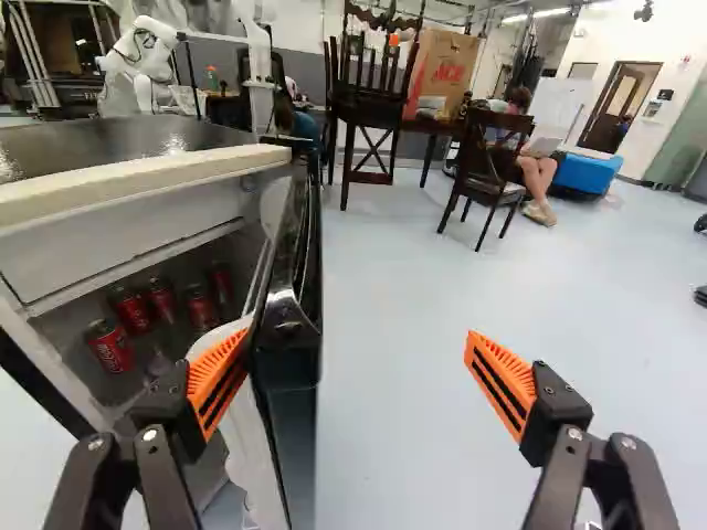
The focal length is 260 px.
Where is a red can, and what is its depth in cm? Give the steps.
Location: (106, 337)
Edges: (95, 322), (129, 369)
Size in the image = √((129 − 95)² + (369 − 322)²) = 58 px
Actual size ≈ 10.9 cm
Depth = focal length × actual size / size in the image = 260 × 10.9 / 58 = 48.9 cm
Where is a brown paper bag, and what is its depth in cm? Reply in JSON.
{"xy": [445, 61], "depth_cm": 212.7}
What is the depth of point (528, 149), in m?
2.640
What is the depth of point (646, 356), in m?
1.294
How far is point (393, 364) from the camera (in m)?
1.088
